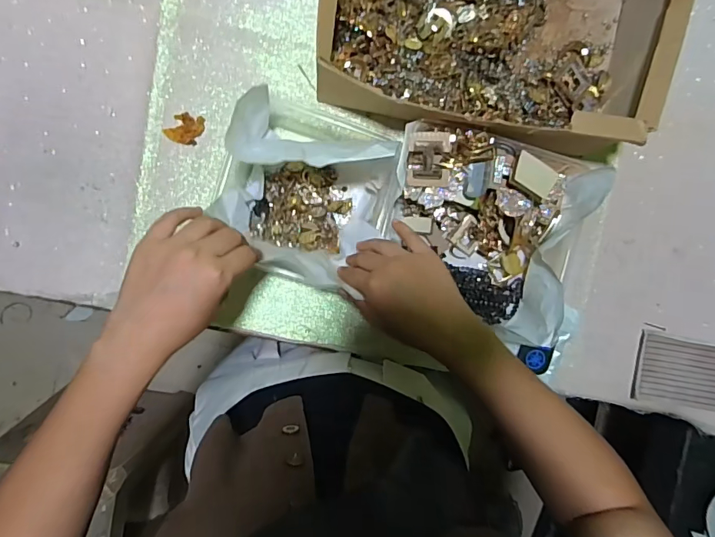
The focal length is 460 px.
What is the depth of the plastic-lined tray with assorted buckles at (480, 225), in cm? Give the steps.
Edges: (402, 144), (607, 196)
Physical size ≈ 22.4 cm
Size in the image = √((607 − 402)² + (196 − 144)²) = 211 px
Distance = focal length × physical size ÷ size in the image = 460 × 22.4 ÷ 211 = 48.8 cm
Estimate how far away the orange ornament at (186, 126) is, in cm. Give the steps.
Edges: (162, 128), (205, 128)
Physical size ≈ 4.7 cm
Size in the image = 205 − 162 = 43 px
Distance = focal length × physical size ÷ size in the image = 460 × 4.7 ÷ 43 = 50.3 cm
